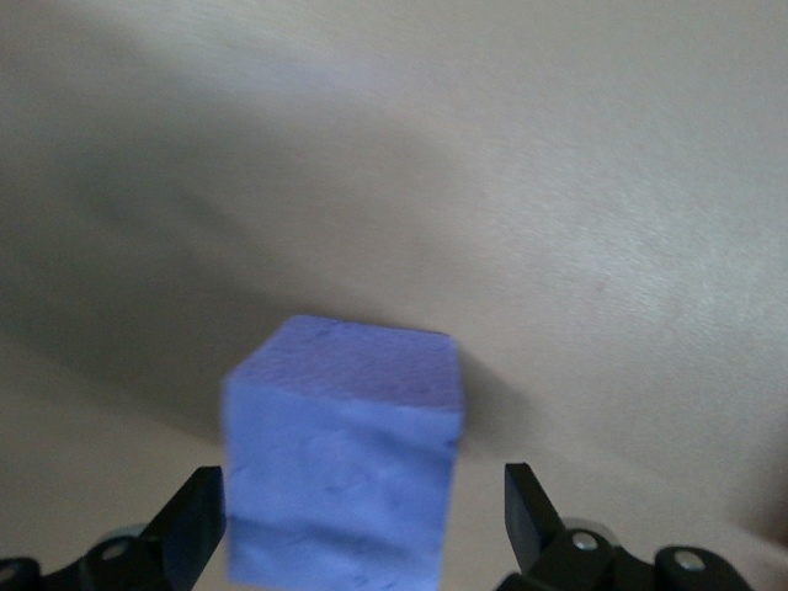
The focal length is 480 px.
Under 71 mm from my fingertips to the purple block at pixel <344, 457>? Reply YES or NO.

YES.

